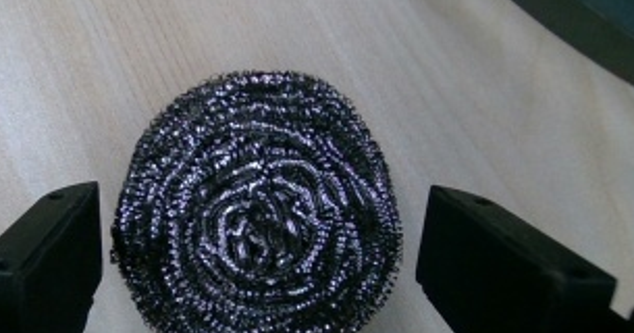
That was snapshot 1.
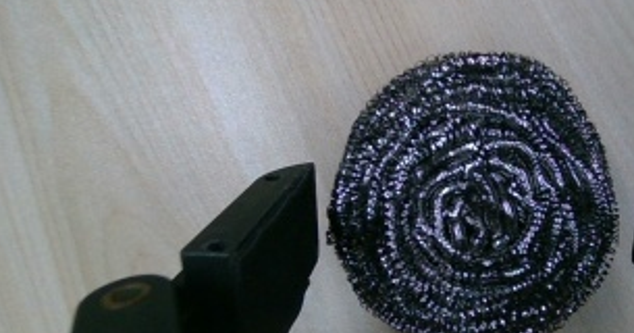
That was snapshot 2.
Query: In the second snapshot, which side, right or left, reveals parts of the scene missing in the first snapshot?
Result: Left
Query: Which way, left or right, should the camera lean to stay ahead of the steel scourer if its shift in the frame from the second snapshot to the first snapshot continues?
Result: Left
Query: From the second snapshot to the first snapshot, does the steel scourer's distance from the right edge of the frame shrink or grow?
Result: Grow
